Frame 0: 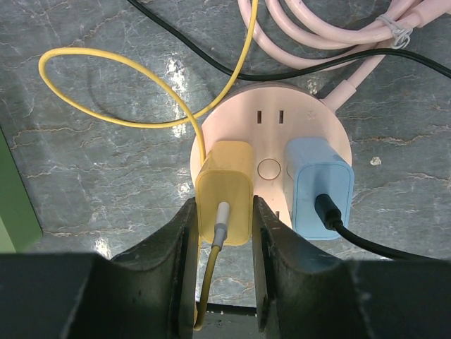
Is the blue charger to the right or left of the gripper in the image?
right
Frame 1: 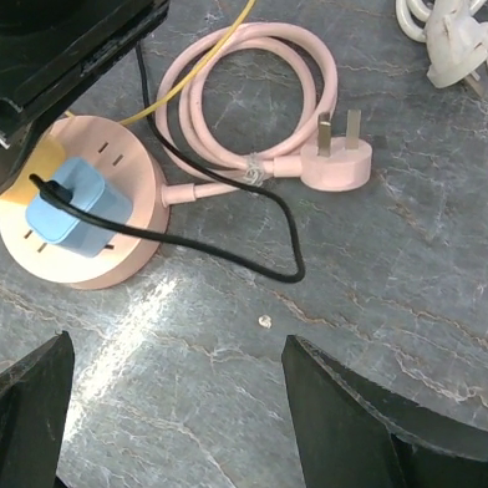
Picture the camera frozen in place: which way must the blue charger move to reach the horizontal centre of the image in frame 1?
right
